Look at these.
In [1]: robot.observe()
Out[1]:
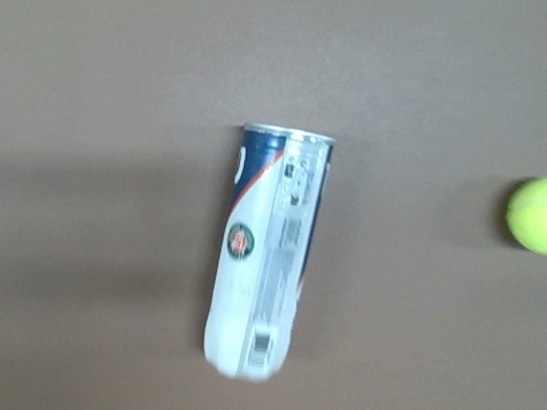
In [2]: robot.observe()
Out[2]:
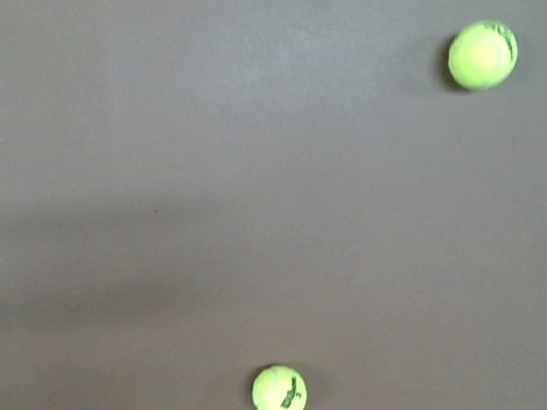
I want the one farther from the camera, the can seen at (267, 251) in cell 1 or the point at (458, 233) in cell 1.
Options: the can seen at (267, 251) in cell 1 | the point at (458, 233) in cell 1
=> the point at (458, 233) in cell 1
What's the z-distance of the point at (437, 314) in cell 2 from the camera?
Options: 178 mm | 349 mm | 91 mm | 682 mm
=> 682 mm
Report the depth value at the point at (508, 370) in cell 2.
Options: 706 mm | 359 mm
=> 706 mm
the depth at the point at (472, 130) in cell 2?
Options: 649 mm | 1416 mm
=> 649 mm
